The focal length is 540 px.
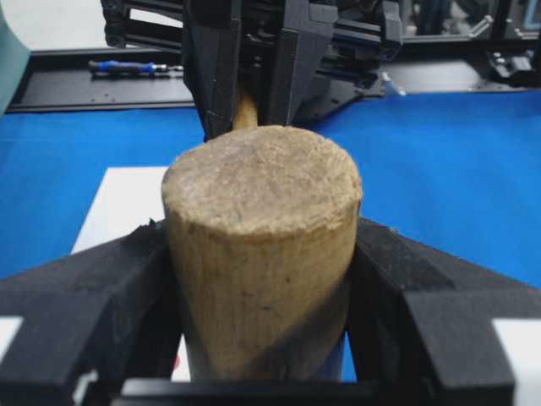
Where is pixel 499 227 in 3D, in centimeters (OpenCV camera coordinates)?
(22.3, 2.5, 50.4)

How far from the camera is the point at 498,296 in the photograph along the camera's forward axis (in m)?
0.089

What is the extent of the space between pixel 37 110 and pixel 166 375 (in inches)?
25.36

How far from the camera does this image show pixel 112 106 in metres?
0.693

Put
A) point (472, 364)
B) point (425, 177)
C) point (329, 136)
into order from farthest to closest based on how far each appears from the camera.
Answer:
point (329, 136) → point (425, 177) → point (472, 364)

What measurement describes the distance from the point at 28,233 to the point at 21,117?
0.229 m

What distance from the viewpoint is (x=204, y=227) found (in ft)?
0.324

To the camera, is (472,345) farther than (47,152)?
No

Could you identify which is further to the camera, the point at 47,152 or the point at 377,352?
the point at 47,152

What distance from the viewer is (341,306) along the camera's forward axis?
12.0cm

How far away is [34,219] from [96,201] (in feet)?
0.205

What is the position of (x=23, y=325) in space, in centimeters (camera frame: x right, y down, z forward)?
(-4.0, 2.1, 9.0)

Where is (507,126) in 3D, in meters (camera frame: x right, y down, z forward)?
(0.289, -0.086, 0.630)

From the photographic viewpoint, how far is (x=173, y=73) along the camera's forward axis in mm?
778

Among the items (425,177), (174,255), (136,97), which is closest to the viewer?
(174,255)

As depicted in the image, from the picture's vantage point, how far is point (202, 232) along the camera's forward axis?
0.327 feet

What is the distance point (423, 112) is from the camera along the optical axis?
660mm

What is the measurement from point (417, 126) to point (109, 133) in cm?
36.8

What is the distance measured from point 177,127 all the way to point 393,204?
0.278 meters

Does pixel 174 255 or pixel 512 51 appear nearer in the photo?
pixel 174 255

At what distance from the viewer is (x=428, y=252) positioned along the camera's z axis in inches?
4.53

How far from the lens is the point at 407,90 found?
708 mm

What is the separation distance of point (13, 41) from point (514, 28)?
0.739 meters
